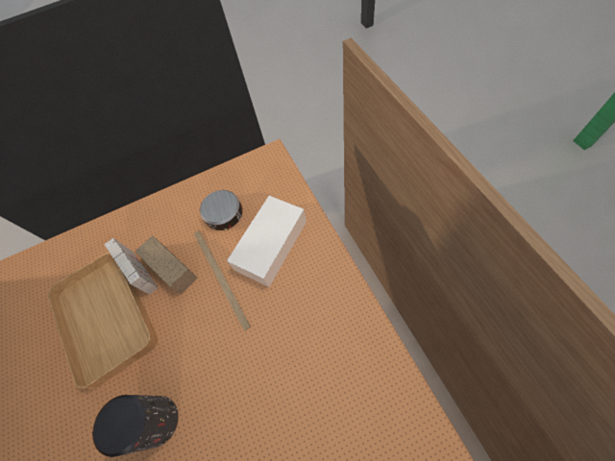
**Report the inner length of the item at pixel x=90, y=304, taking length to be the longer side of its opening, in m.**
About 0.22 meters

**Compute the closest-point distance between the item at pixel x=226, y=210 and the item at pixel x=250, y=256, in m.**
About 0.05 meters

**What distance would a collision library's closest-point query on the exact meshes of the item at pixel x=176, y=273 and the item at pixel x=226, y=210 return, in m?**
About 0.09 meters

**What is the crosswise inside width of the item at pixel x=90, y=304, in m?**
About 0.14 meters

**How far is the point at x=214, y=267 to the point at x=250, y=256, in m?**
About 0.10 meters

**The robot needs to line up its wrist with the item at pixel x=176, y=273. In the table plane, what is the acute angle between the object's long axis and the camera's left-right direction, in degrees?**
About 41°

